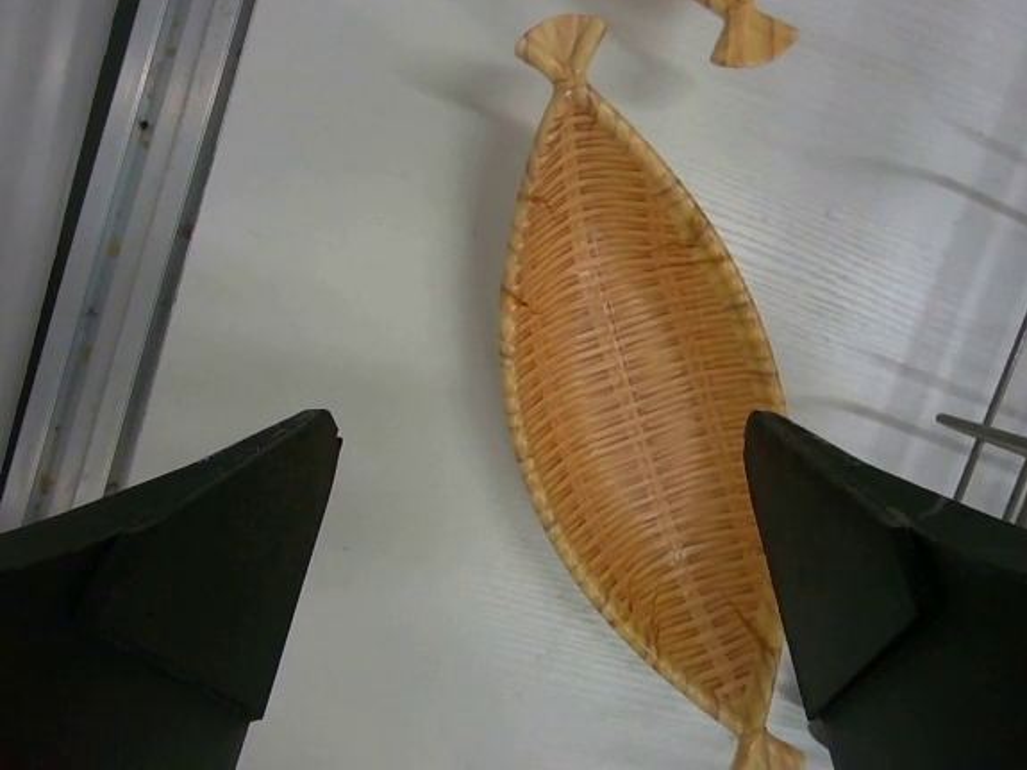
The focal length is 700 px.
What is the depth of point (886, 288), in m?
0.313
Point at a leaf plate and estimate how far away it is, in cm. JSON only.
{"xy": [634, 377], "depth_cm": 28.7}
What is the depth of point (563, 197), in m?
0.258
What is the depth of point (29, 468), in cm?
30.5
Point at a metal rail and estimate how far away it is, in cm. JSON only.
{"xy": [134, 199], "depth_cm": 29.5}
